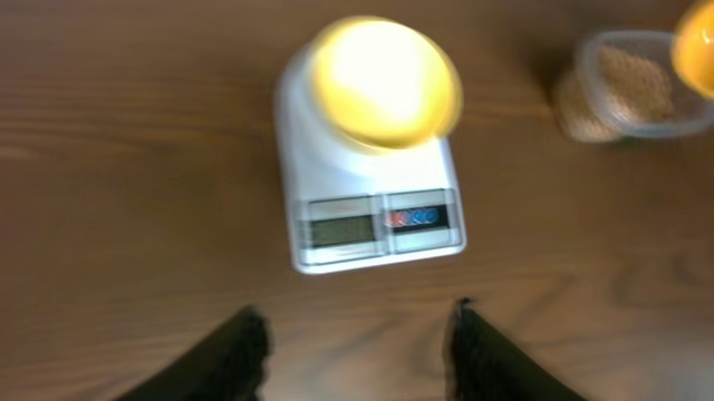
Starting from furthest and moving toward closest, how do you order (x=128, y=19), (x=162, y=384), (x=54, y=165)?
1. (x=128, y=19)
2. (x=54, y=165)
3. (x=162, y=384)

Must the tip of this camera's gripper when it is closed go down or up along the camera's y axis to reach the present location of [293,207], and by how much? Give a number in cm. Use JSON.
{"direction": "up", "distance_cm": 2.8}

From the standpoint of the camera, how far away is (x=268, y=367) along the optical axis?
292mm

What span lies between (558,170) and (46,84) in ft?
1.68

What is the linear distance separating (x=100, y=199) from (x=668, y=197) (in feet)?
2.00

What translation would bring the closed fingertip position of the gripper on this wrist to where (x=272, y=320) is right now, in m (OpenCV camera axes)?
(-0.072, 0.066, 0.206)

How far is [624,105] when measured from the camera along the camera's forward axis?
0.37 m

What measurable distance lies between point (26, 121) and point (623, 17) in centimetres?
71.7

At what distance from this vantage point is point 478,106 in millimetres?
409

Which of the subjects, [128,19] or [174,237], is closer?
[174,237]

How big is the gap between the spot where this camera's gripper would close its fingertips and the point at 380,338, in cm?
23.9

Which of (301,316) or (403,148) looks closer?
(403,148)

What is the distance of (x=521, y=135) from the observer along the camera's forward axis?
1.354 ft

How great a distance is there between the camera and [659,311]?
0.39 m

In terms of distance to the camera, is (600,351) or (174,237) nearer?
(174,237)

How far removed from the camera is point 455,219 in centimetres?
34.5

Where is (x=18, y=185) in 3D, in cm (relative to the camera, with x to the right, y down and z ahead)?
(-27.2, -1.2, 28.5)

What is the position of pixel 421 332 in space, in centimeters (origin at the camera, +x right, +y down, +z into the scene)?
(5.5, 11.9, 32.7)

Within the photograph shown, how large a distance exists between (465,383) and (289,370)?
9.62 inches

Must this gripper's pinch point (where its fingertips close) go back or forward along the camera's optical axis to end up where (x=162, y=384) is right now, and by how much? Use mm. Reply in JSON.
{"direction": "back", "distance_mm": 38}

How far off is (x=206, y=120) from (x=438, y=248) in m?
0.25

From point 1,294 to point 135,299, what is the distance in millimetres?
89

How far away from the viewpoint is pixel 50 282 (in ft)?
0.90

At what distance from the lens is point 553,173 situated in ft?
1.34

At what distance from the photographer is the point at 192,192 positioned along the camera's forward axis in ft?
1.03

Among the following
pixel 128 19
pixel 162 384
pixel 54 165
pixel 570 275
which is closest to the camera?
pixel 162 384

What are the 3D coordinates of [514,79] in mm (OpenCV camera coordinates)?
(186, -146, 433)
